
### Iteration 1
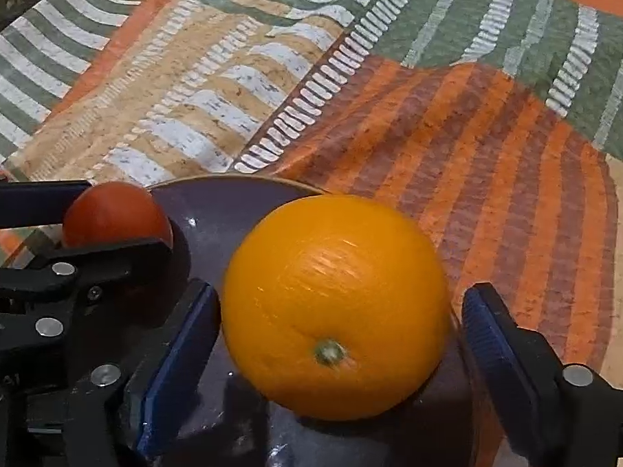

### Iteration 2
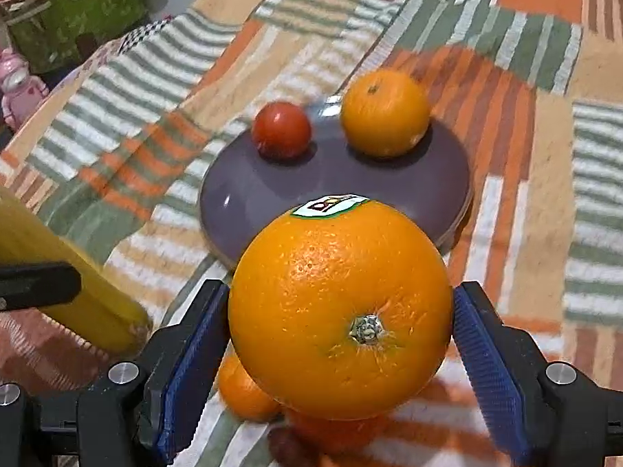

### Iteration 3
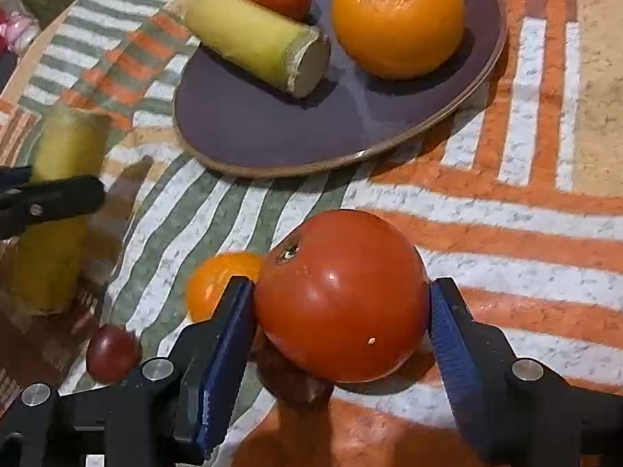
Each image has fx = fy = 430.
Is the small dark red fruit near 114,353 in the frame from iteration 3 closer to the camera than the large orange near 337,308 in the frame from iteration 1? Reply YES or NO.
NO.

